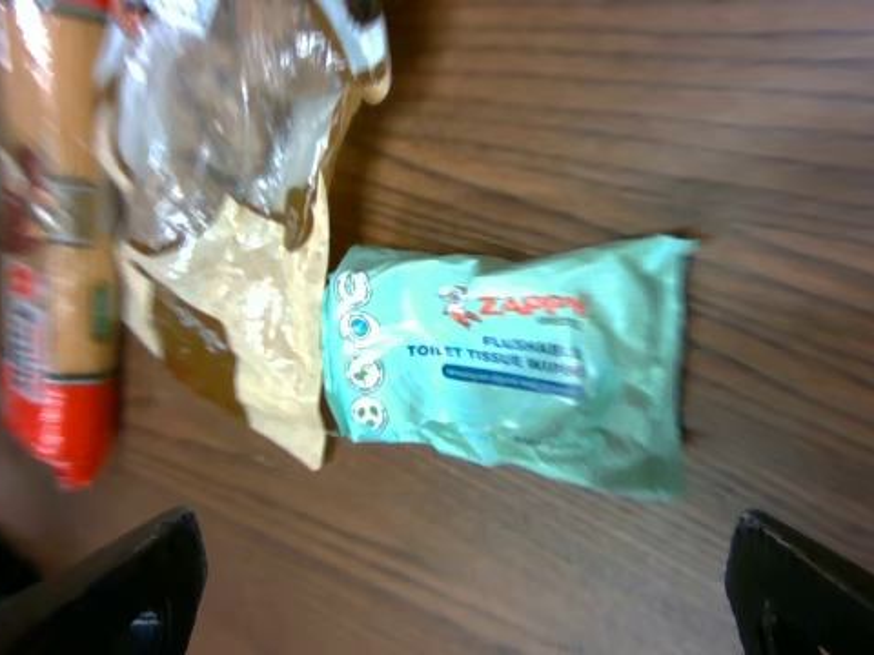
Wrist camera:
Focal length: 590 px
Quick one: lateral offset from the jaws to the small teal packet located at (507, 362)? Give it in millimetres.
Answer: right: 13 millimetres
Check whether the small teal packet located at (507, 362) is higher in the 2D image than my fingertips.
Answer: yes
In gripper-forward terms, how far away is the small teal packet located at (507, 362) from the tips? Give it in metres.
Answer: 0.090 metres
